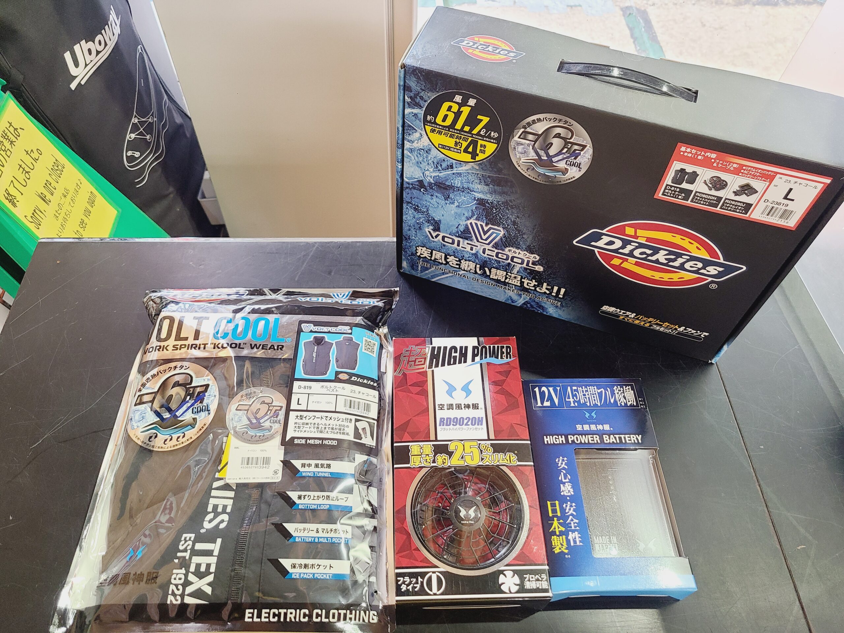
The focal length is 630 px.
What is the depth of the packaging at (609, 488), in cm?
62.1
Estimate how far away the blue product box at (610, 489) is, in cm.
62.1
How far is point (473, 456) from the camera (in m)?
0.60
